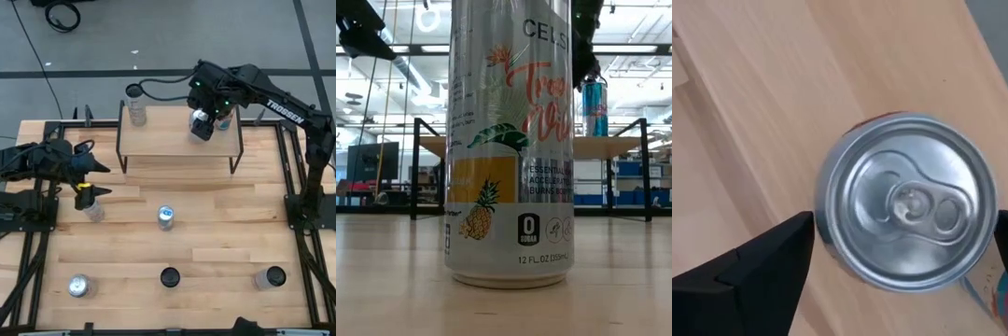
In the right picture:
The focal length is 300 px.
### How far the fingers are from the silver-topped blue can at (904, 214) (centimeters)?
Looks like 1.3cm.

